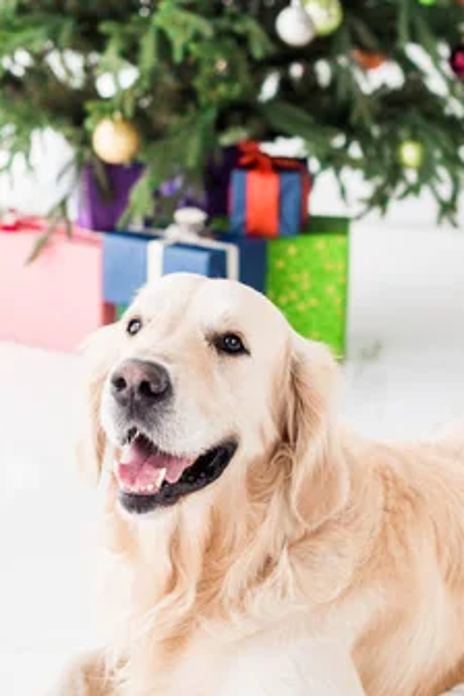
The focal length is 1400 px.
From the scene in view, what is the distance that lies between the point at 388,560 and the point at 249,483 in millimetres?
255

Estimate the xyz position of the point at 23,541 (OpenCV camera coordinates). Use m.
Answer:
(-0.42, 0.39, 2.79)

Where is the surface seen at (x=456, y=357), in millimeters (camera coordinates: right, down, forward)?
(673, 29, 4201)

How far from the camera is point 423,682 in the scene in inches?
84.9

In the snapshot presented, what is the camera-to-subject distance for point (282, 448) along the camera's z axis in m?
1.96

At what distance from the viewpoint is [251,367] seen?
189 centimetres

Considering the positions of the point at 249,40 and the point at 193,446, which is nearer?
the point at 193,446

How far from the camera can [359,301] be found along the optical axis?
4.85m

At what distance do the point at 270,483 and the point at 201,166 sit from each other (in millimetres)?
1989

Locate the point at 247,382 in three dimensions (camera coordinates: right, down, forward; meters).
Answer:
(0.02, 0.05, 1.88)

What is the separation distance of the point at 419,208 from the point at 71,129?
2.85 m

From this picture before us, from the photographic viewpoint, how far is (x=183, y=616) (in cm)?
195

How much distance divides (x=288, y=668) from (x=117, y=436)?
39 cm

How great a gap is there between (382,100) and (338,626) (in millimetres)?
2419

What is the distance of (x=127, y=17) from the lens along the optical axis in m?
3.89

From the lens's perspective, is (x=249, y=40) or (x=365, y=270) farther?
(x=365, y=270)

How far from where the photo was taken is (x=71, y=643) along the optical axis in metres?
2.36

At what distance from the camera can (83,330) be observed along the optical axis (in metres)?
4.15

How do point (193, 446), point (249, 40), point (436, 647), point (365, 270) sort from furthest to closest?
point (365, 270) > point (249, 40) > point (436, 647) > point (193, 446)

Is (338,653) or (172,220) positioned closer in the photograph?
(338,653)

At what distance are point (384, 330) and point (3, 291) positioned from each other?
1.21 metres

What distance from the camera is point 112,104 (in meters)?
3.76

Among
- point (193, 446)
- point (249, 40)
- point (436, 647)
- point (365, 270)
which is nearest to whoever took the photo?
point (193, 446)
